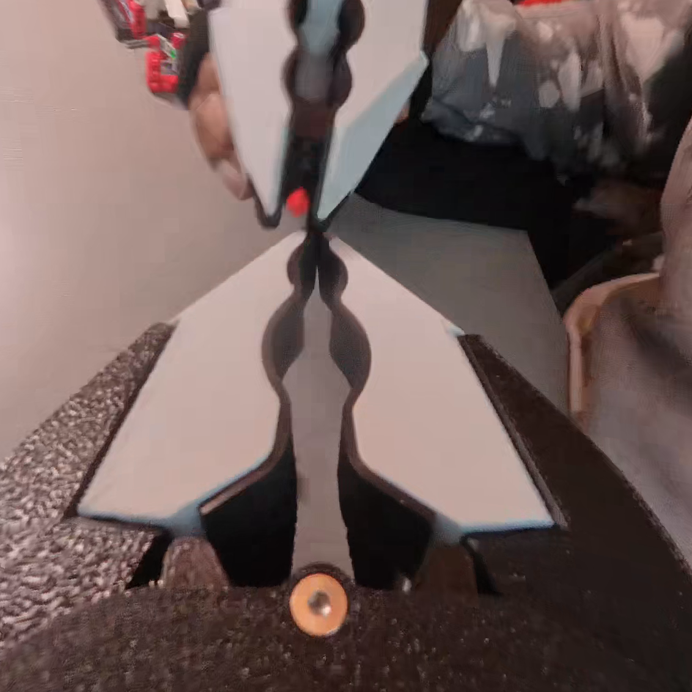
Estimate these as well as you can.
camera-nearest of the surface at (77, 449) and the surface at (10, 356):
surface at (77, 449)
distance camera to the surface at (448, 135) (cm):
32.9
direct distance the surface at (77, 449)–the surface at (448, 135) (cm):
32.3
